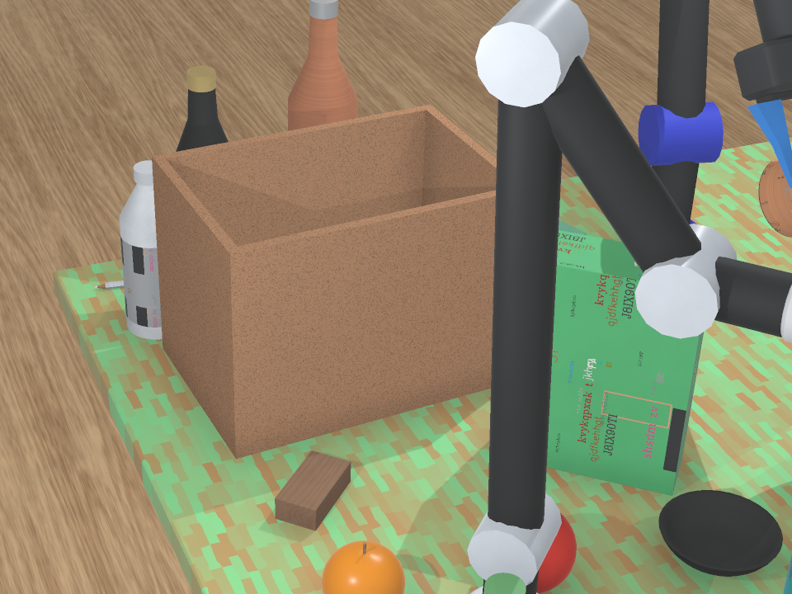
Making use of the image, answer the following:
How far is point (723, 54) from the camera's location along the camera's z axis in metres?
4.631

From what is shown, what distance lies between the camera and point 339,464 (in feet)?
4.443

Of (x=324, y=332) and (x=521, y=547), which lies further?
(x=324, y=332)

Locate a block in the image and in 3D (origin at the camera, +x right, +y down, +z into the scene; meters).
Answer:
(313, 490), at (-0.073, 0.170, 1.322)

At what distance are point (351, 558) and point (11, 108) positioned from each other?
10.495 feet

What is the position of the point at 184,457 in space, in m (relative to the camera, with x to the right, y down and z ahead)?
(-0.196, 0.149, 1.392)

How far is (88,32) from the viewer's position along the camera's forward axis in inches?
181.52

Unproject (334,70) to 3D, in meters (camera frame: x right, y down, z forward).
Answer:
(-0.065, -0.240, 1.593)

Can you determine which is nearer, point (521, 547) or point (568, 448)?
point (521, 547)

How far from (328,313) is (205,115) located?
0.333m

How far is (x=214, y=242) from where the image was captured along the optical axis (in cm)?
130.7

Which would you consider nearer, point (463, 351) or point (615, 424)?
point (615, 424)

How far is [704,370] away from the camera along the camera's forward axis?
1.543 meters

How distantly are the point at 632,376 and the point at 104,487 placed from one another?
166.5 centimetres

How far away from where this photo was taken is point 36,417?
2954 mm

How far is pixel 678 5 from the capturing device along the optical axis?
5.232 feet

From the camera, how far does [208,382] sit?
1420 mm

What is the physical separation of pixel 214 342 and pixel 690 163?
0.592 m
